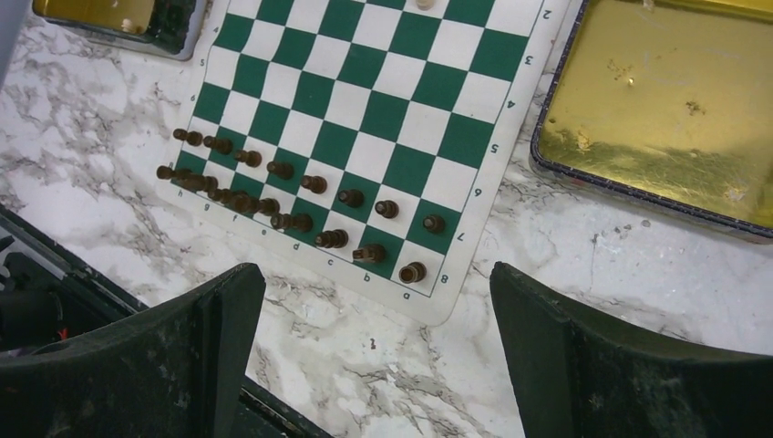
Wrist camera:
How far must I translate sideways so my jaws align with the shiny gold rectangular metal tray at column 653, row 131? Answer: 0.193 meters right
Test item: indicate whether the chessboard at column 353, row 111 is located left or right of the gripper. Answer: left
